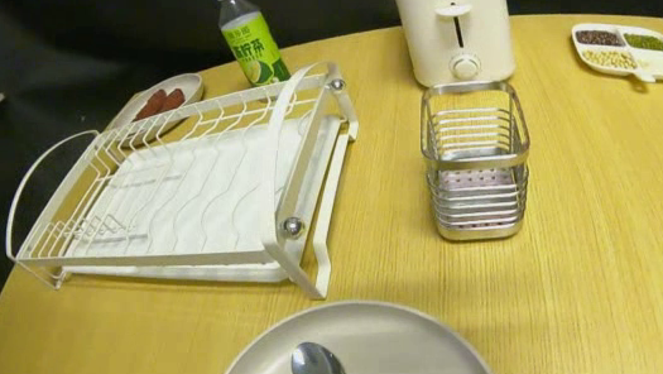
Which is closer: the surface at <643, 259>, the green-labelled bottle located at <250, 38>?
The surface at <643, 259>

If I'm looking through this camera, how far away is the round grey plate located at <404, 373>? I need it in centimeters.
23.1 centimeters

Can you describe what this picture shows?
A wooden table holds a white dish rack, a metal wire basket, a white toaster, a bottle with a green label, a plate with a spoon, and other dishes of food.

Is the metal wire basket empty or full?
The metal wire basket is empty.

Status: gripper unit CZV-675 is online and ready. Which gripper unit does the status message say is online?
CZV-675

